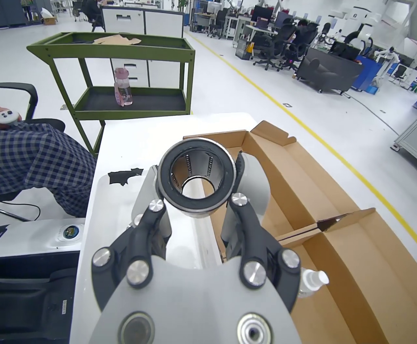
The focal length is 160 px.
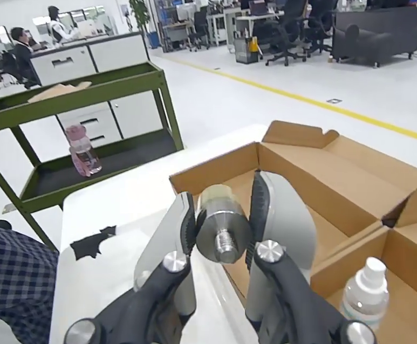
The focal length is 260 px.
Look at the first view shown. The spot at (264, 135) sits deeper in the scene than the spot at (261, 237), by forty-four centimetres.
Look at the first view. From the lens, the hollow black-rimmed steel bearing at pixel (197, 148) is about eleven centimetres away.
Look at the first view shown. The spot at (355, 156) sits one hundred fifty-four centimetres from the camera.
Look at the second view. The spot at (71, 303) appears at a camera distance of thirty-five centimetres.
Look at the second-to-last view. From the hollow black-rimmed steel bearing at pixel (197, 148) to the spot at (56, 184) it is fifty-nine centimetres.
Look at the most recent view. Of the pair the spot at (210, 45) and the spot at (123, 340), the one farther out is the spot at (210, 45).
